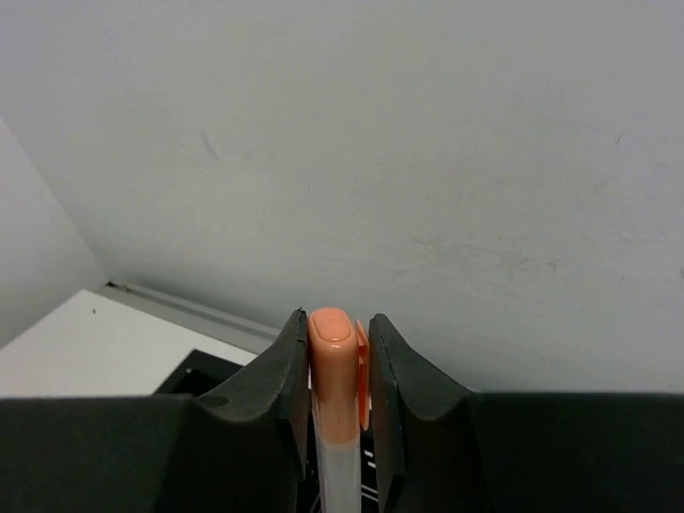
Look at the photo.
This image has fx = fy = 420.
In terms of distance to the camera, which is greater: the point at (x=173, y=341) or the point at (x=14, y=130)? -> point at (x=14, y=130)
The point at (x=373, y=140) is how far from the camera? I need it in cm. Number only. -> 31.6
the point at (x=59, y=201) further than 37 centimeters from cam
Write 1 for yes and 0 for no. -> 1
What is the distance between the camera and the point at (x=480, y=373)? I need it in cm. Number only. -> 40.5
